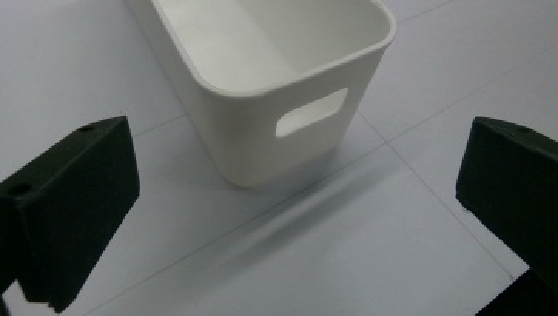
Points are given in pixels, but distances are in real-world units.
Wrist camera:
The Euclidean distance from point (256, 252) to point (324, 278) measures 4.0 cm.
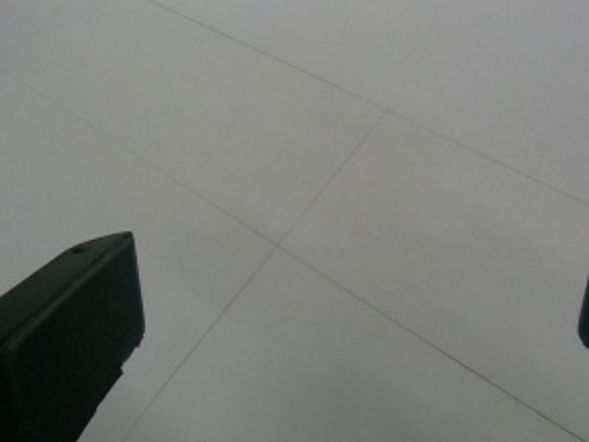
The Euclidean distance from point (495, 211) to point (375, 344) measures 8.2 cm.
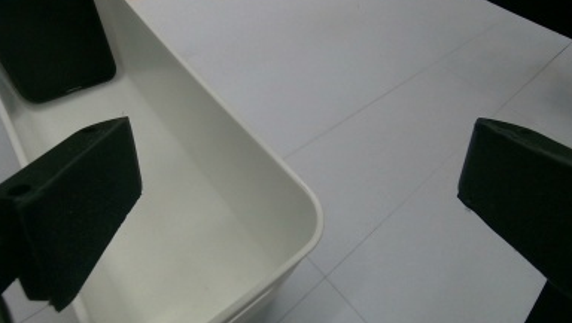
The Euclidean distance from point (24, 60) to point (545, 151) measures 32.0 cm.
